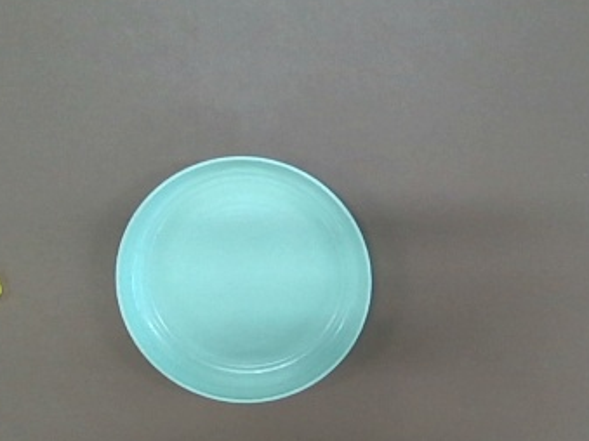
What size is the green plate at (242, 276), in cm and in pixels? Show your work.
Real size ≈ 20.0 cm
Opposite edges: (115, 280), (372, 280)
Size in pixels = 372 - 115 = 257 px
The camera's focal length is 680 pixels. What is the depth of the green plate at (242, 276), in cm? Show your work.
Depth = focal length * real size / size in pixels = 680 * 20.0 / 257 = 52.9 cm
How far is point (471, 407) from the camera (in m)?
0.575
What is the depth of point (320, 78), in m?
0.510
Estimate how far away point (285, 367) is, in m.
0.557
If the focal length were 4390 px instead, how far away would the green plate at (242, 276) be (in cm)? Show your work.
Depth = focal length * real size / size in pixels = 4390 * 20.0 / 257 = 341.6 cm
